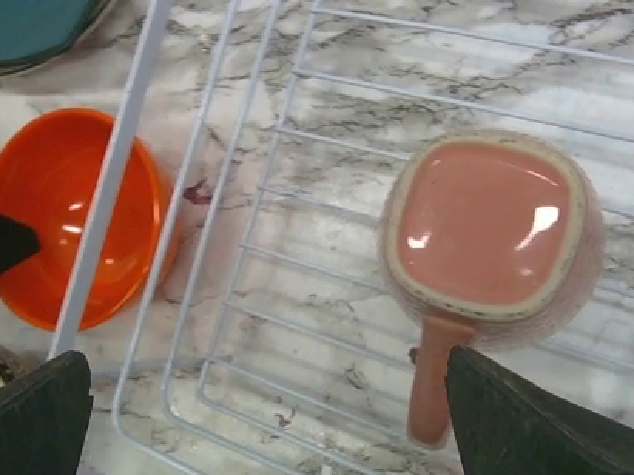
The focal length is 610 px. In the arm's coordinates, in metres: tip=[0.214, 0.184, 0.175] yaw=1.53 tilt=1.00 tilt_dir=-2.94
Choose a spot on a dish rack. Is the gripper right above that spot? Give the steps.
Dish rack: at (611, 79)
Going straight down, the gripper lands at: (392, 349)
Error right in the picture ≈ 0.104 m
Error up in the picture ≈ 0.122 m
Picture right, in the arm's axes = (cos(yaw), sin(yaw)) = (cos(1.53), sin(1.53)) = (0.041, 0.999)
Picture up, in the arm's axes = (-sin(yaw), cos(yaw)) = (-0.999, 0.041)
Move = error right × picture right + error up × picture up = 0.104 × (0.041, 0.999) + 0.122 × (-0.999, 0.041) = (-0.118, 0.109) m
New position = tip + move = (0.214, 0.184) + (-0.118, 0.109) = (0.096, 0.293) m
Length of the move = √((-0.118)² + 0.109²) = 0.161 m
Lined up (within 0.02 m)? 0.161 ≥ 0.02, so no
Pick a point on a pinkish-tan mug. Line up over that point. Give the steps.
Pinkish-tan mug: at (491, 227)
Going straight down, the gripper lands at: (392, 349)
Error right in the picture ≈ 0.054 m
Error up in the picture ≈ 0.035 m
Picture right, in the arm's axes = (cos(yaw), sin(yaw)) = (cos(1.53), sin(1.53)) = (0.041, 0.999)
Picture up, in the arm's axes = (-sin(yaw), cos(yaw)) = (-0.999, 0.041)
Move = error right × picture right + error up × picture up = 0.054 × (0.041, 0.999) + 0.035 × (-0.999, 0.041) = (-0.033, 0.055) m
New position = tip + move = (0.214, 0.184) + (-0.033, 0.055) = (0.181, 0.239) m
Length of the move = √((-0.033)² + 0.055²) = 0.064 m
Lined up to begin with (within 0.02 m)? 0.064 ≥ 0.02, so no
